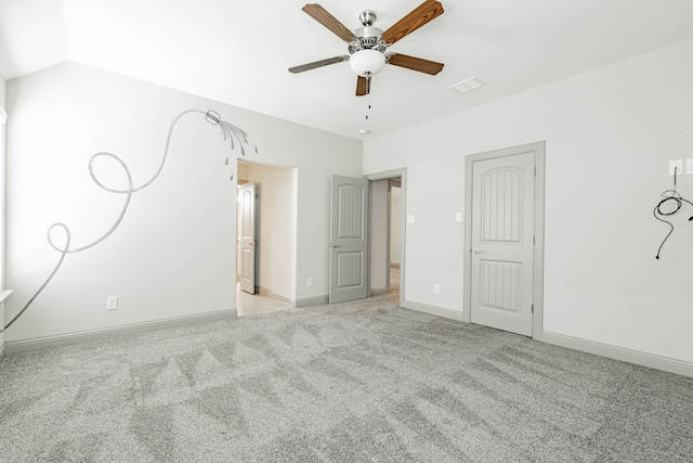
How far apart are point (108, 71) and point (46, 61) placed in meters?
0.50

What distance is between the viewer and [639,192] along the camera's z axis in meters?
2.85

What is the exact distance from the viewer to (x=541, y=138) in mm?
3465

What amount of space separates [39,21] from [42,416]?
275cm

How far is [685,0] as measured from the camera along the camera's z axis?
7.16 ft

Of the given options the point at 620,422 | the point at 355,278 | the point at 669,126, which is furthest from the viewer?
the point at 355,278

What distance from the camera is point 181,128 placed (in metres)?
3.71

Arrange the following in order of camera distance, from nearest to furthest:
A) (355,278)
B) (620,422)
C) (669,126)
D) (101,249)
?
(620,422)
(669,126)
(101,249)
(355,278)

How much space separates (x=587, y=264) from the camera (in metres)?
3.13

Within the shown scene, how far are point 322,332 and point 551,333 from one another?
2465mm

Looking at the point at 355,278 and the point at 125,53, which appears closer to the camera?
the point at 125,53

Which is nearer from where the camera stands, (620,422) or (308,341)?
(620,422)

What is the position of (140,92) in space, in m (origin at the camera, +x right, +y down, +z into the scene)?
(-2.25, -1.51, 3.44)

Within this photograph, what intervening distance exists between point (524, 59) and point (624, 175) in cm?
142

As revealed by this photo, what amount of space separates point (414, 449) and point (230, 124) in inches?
156

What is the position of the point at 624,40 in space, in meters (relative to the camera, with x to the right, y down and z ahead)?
(2.32, -1.59, 2.64)

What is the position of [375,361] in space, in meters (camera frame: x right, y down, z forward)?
(0.25, 1.15, 2.80)

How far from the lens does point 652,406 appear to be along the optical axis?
2152 mm

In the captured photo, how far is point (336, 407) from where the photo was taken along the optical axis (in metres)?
2.07

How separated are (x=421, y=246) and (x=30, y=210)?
4.40 m

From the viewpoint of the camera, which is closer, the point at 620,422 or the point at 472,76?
the point at 620,422

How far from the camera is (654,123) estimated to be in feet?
9.12

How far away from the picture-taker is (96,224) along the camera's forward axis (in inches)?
126
